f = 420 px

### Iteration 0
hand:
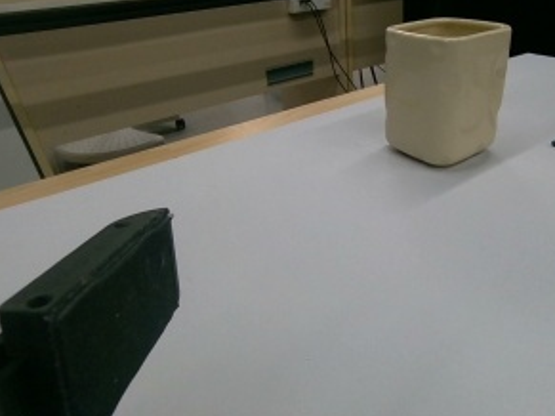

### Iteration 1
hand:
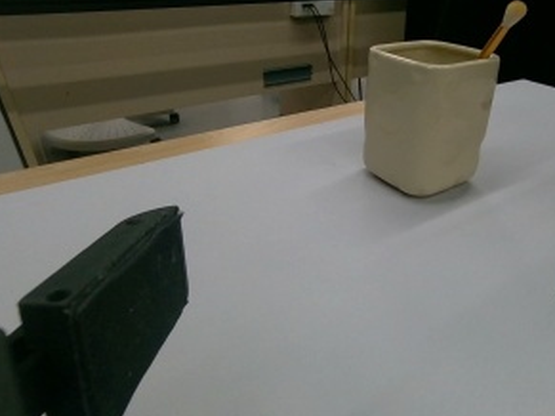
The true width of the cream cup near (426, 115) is 96 millimeters.
